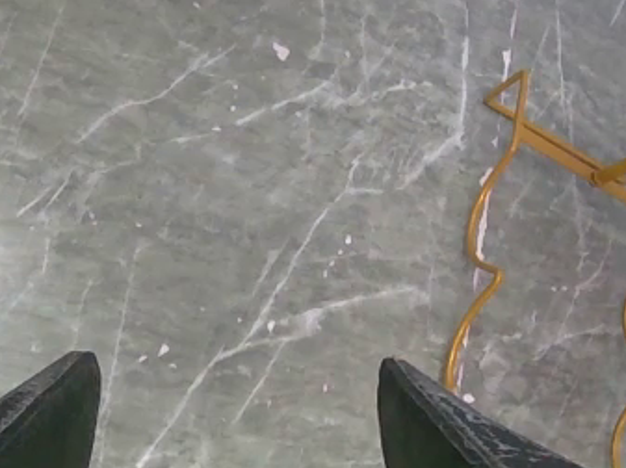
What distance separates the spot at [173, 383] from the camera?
0.382 m
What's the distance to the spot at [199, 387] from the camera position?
0.388 m
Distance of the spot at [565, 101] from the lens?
0.621 m
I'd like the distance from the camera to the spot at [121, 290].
0.385 m
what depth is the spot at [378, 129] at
0.512 m
